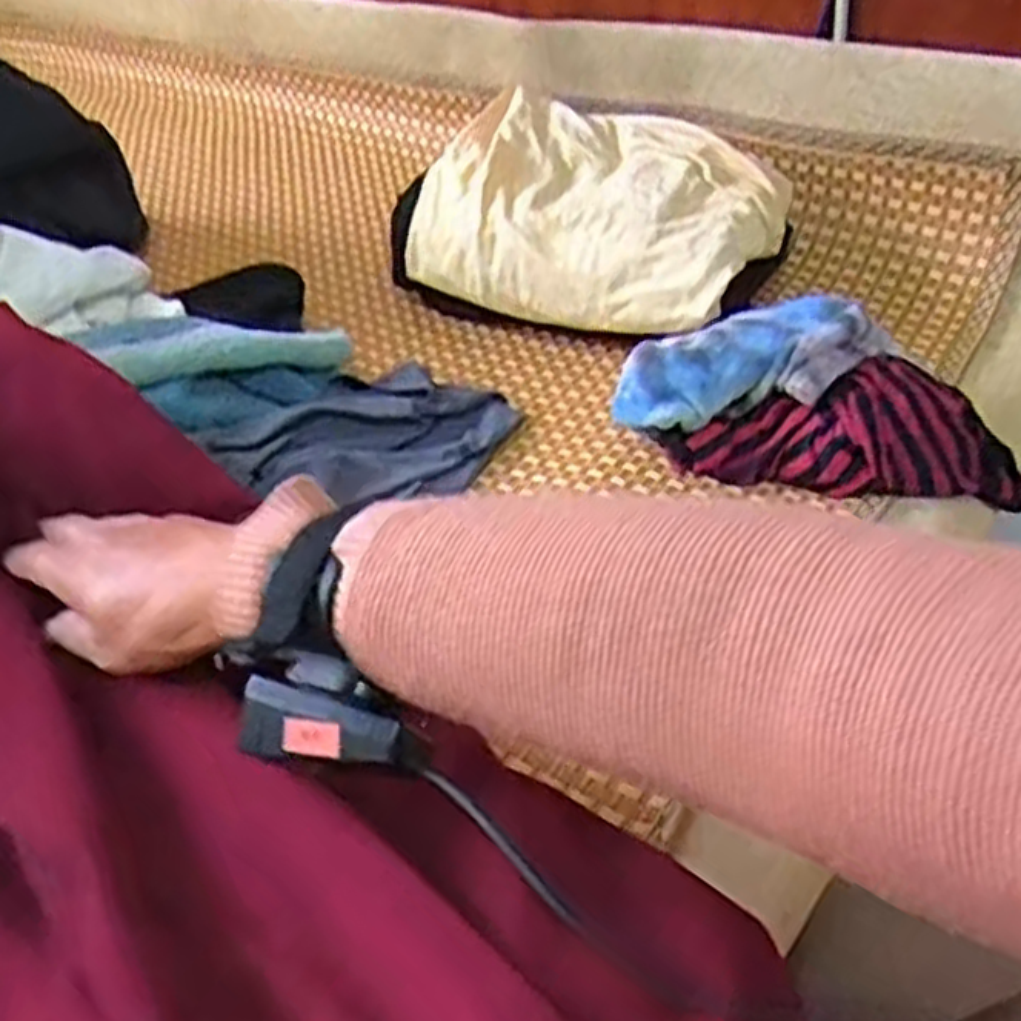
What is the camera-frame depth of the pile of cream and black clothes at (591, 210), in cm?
78.9
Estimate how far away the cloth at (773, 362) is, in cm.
63.3
